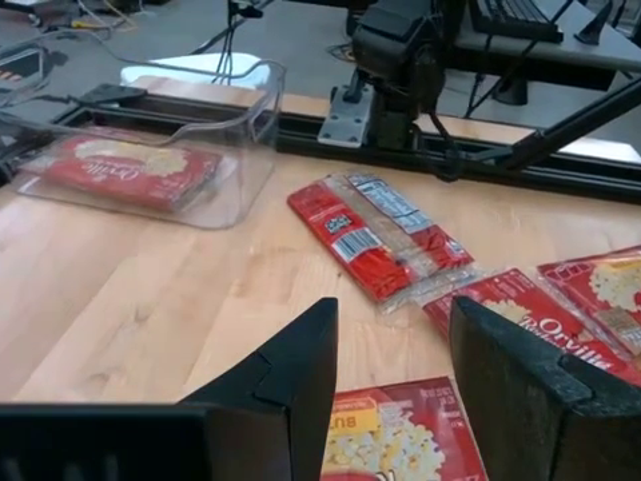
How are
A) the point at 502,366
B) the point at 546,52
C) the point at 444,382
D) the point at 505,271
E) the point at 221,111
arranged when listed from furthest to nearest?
the point at 546,52 > the point at 221,111 > the point at 505,271 > the point at 444,382 > the point at 502,366

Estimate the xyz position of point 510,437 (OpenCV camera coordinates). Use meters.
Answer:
(0.032, 0.033, 0.069)

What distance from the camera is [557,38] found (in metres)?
0.727

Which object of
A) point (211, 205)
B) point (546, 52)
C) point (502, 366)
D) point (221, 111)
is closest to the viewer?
point (502, 366)

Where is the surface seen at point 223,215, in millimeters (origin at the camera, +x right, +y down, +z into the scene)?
(-87, -22, 401)

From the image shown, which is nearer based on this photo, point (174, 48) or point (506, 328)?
point (506, 328)

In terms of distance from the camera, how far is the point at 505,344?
7.4 cm

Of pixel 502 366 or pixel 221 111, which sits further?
pixel 221 111

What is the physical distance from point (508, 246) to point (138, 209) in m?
0.343

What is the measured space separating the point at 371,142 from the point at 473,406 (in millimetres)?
441

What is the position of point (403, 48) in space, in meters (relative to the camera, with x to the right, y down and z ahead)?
(0.080, -0.182, 0.407)

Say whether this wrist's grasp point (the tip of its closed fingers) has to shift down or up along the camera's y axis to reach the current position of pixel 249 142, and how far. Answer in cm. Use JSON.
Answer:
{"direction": "up", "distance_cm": 10.5}

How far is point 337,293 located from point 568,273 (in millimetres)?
201

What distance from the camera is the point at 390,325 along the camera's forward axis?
0.319m

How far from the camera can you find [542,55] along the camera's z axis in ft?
2.346

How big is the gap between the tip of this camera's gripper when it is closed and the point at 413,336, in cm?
21.6

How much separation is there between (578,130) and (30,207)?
1.765 feet

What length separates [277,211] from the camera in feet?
1.387

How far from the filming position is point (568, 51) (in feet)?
2.322

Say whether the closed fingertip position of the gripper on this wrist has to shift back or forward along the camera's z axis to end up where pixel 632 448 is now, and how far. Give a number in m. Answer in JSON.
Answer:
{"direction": "back", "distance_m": 0.066}

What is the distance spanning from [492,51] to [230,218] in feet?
1.918

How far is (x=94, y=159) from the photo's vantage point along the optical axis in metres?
0.390

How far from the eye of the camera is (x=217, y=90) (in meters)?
0.632

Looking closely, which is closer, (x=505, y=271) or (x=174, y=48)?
(x=505, y=271)

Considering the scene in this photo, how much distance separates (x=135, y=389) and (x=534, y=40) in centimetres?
80.4

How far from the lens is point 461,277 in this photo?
1.157 ft

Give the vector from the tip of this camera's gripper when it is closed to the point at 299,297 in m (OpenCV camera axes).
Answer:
(-0.034, 0.024, 0.230)
